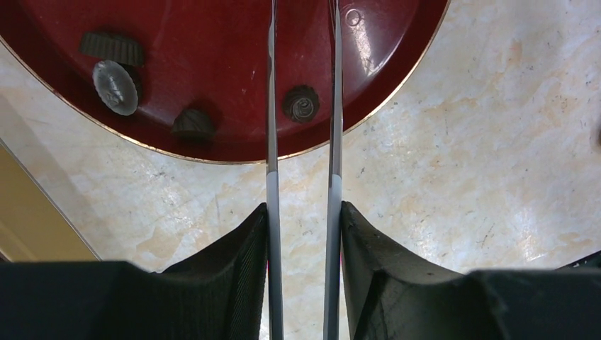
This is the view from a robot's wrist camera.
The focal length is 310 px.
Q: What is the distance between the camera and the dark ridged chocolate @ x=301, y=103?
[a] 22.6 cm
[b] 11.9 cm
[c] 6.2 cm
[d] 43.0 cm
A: a
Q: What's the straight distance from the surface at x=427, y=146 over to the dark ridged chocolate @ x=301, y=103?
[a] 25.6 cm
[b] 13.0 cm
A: b
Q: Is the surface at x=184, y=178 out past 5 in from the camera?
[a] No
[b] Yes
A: b
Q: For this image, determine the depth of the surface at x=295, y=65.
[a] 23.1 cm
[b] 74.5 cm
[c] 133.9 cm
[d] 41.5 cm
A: a
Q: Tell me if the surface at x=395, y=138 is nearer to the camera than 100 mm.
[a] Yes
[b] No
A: b
